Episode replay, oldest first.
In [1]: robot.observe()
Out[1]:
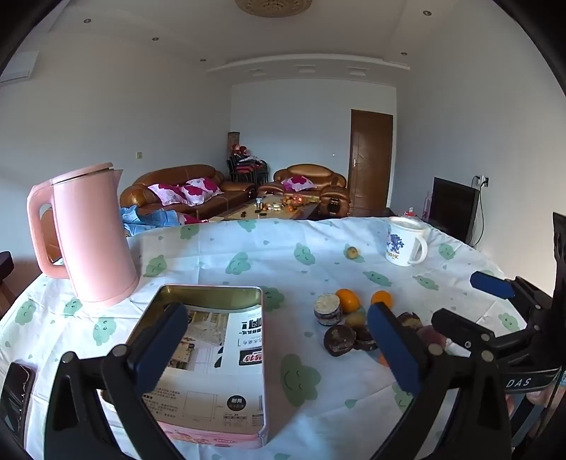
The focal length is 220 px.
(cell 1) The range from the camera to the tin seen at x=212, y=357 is 221 millimeters.
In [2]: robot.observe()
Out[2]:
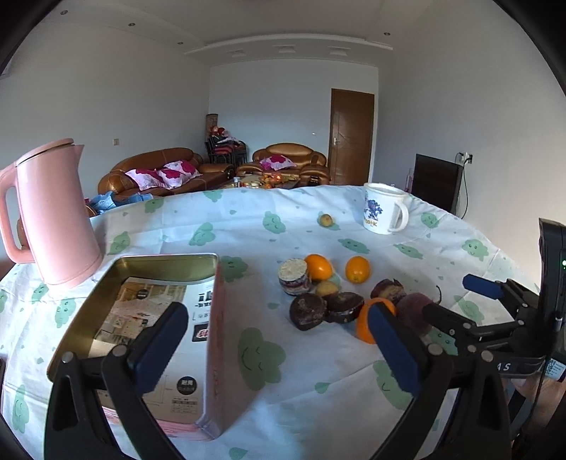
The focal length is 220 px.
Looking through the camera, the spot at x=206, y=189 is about 2727 millimeters away.
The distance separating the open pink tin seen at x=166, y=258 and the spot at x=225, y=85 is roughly 4912 millimeters.
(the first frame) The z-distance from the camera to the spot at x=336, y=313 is 264 millimeters.
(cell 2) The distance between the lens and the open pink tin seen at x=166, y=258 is 247 millimeters.
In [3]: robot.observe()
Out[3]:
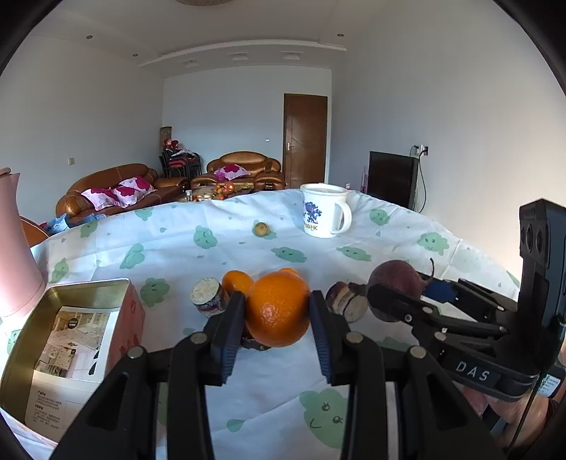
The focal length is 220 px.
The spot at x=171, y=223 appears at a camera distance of 395 millimeters.
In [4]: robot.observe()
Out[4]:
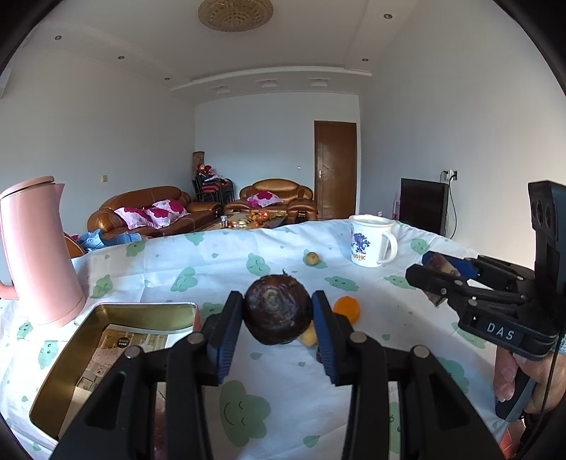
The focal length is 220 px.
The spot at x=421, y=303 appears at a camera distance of 282 millimeters.
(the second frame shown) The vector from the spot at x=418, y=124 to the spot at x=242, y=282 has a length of 2702 millimeters.
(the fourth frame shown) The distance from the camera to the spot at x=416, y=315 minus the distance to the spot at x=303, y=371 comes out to 66 millimeters.
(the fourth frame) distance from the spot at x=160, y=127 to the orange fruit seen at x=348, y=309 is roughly 4120 millimeters
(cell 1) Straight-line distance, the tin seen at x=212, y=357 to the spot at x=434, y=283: 438 millimeters.
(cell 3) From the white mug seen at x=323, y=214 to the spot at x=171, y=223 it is 302 millimeters.
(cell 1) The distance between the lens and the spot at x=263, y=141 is 4274 millimeters.
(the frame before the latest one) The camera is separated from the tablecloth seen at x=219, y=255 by 356 millimeters.
